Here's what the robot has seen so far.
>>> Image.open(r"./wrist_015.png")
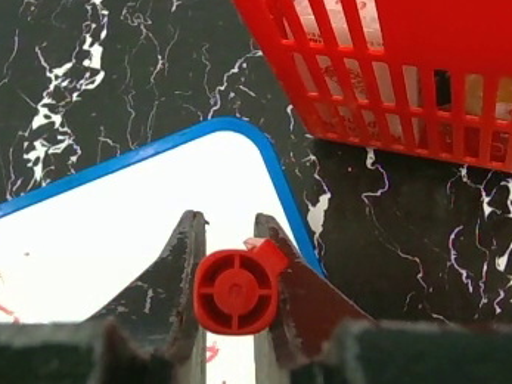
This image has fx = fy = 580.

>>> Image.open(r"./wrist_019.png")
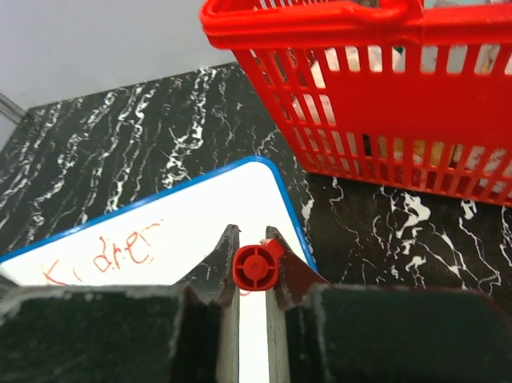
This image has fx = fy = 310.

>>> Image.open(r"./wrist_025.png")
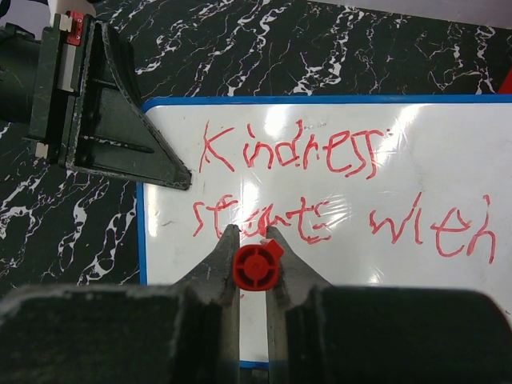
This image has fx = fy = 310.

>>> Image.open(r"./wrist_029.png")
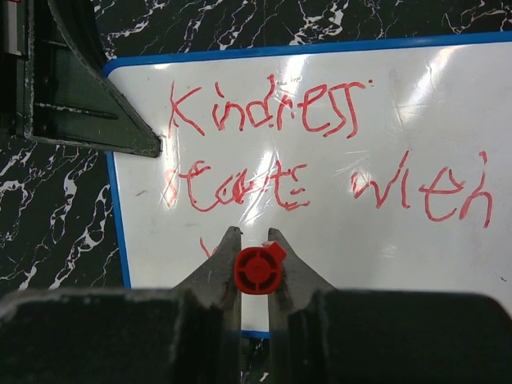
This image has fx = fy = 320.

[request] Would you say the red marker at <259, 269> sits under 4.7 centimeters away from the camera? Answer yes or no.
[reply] No.
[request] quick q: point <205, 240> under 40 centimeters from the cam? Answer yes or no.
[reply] Yes.
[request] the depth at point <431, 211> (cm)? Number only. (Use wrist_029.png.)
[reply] 21
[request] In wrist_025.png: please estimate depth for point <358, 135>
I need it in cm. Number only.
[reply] 22
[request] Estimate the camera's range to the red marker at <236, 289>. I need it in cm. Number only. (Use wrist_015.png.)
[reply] 10
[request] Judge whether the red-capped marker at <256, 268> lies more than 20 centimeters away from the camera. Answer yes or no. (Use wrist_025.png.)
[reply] No.
